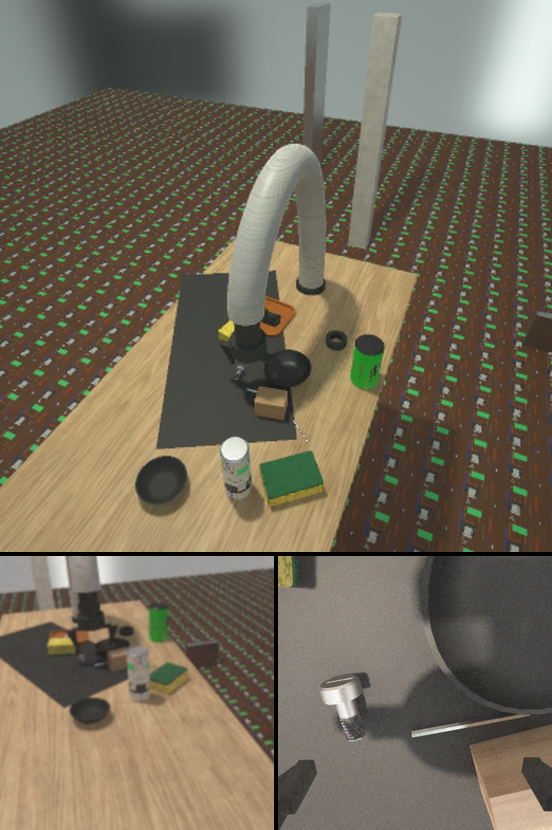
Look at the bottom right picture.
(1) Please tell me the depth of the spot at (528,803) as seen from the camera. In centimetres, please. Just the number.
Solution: 12.8
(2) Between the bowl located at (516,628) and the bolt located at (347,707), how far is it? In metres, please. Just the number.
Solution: 0.104
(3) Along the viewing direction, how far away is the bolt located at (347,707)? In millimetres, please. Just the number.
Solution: 141
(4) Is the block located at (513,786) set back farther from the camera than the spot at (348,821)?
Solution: no
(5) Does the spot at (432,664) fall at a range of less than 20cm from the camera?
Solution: yes
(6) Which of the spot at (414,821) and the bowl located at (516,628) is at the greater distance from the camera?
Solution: spot at (414,821)
